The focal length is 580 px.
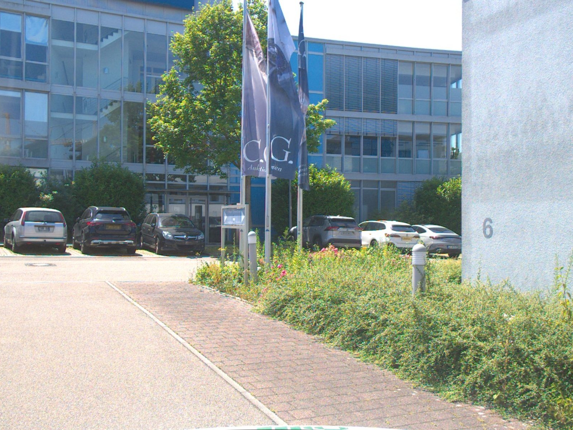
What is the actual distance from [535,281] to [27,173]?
21148 mm

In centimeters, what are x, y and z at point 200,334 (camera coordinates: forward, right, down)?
(723, -108, 142)

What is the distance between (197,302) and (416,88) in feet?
98.3

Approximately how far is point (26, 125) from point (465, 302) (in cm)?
2715

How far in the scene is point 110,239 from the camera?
20008 millimetres

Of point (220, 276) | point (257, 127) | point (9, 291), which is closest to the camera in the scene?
point (9, 291)

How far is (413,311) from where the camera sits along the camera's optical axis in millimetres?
5723

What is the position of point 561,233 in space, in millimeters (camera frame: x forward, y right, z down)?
(10195, 4783, 308)

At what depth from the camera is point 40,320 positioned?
7.93 m

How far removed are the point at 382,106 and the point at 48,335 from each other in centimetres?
3144

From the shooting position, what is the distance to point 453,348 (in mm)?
5392

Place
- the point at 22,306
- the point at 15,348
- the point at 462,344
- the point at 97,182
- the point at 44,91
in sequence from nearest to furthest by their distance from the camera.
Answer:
the point at 462,344, the point at 15,348, the point at 22,306, the point at 97,182, the point at 44,91

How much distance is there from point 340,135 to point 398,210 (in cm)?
576

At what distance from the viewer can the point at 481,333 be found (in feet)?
17.5

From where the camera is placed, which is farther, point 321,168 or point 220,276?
point 321,168

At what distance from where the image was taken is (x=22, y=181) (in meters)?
24.3

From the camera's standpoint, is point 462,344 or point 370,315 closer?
point 462,344

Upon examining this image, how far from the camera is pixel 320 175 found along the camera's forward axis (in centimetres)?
3163

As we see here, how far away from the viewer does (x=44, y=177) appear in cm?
2546

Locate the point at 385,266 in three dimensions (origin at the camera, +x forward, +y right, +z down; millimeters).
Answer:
(8182, 1395, 686)

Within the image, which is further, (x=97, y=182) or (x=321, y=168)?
(x=321, y=168)

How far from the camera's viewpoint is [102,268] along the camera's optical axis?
16185 millimetres

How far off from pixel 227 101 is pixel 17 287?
1400 cm
